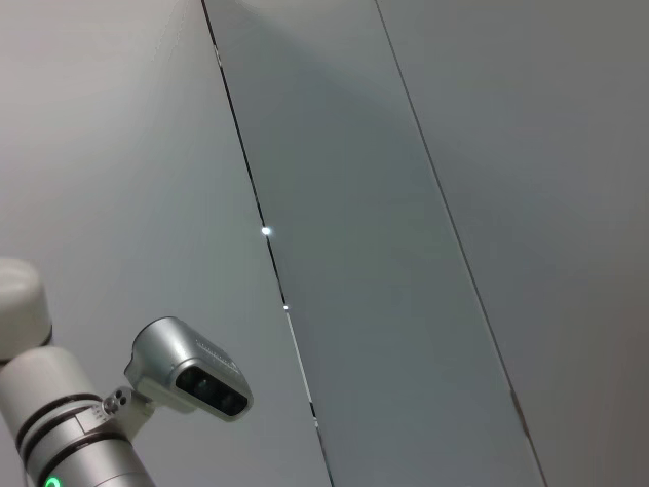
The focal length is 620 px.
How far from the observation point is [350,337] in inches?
34.71

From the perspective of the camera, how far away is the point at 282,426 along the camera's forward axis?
0.947 metres

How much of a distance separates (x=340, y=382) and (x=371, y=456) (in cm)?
11.1

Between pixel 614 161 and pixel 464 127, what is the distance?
0.176 meters

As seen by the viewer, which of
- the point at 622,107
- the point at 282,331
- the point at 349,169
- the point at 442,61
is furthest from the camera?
the point at 282,331

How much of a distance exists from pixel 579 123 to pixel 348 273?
1.301 ft

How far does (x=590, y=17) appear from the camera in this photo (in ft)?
1.805

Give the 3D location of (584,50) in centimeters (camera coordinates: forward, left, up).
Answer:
(55.6, -23.2, 17.2)

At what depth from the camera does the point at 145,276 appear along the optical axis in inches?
36.63

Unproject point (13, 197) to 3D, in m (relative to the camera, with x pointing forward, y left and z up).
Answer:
(0.884, 0.435, 0.064)

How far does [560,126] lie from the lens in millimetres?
581

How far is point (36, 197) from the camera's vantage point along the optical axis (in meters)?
0.900

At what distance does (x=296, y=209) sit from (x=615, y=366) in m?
0.542

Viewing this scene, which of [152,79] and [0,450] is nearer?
[0,450]

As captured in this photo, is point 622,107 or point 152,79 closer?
point 622,107

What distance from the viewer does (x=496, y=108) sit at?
639mm

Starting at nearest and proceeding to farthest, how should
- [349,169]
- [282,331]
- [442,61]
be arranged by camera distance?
[442,61] → [349,169] → [282,331]

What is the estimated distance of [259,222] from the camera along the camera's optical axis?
106.2 centimetres

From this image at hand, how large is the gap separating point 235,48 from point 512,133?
0.629m

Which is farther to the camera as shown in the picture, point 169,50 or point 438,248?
point 169,50

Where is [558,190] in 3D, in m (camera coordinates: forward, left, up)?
(0.587, -0.220, 0.050)

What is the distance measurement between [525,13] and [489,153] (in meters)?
0.138

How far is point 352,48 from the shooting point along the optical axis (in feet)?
2.726
